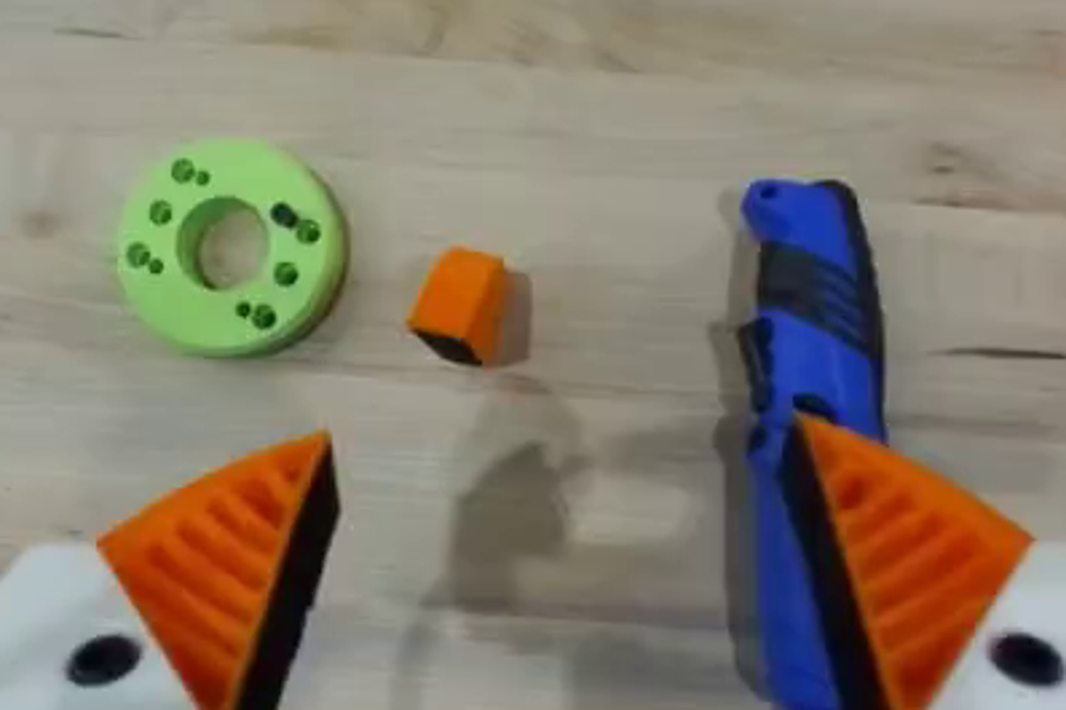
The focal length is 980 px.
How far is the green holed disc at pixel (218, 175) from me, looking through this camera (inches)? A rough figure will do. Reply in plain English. From the viewpoint of this photo, the green holed disc at pixel (218, 175) is 16 inches away.
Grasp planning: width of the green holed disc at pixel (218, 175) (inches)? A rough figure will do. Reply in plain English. The green holed disc at pixel (218, 175) has a width of 4 inches.
